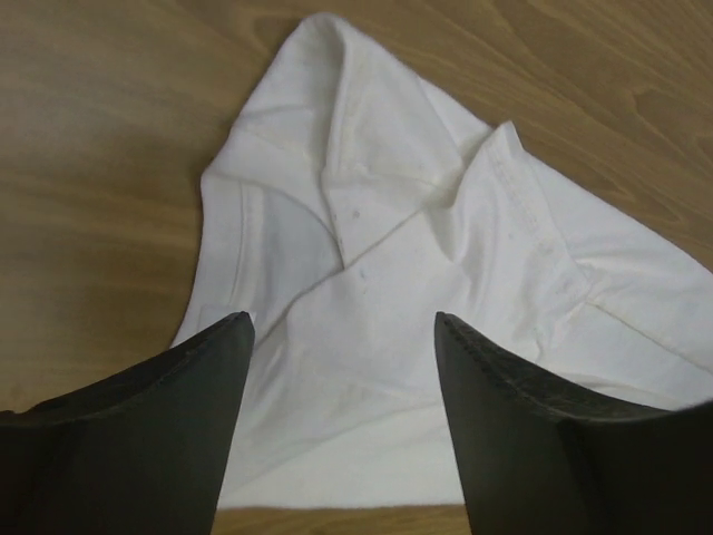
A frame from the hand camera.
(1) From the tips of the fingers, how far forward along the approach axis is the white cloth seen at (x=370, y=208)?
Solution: 104mm
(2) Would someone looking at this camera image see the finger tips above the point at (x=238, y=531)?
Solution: yes
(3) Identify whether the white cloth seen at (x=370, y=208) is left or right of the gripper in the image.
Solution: right
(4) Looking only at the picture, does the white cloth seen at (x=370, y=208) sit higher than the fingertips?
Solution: yes
